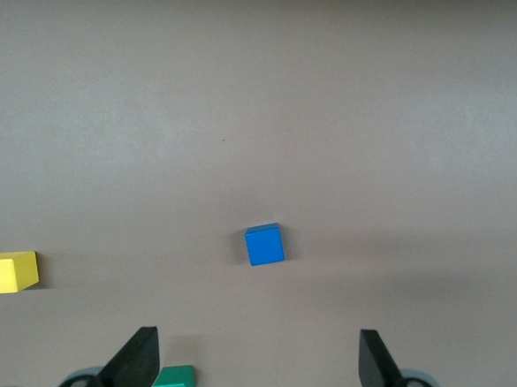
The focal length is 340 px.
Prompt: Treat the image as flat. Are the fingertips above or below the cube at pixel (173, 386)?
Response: above

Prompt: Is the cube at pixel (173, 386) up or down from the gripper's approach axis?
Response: down

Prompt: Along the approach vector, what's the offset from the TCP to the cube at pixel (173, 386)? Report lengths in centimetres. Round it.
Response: ~33 centimetres

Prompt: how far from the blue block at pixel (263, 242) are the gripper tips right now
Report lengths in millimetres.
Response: ~330 millimetres

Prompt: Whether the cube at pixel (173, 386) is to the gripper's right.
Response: no

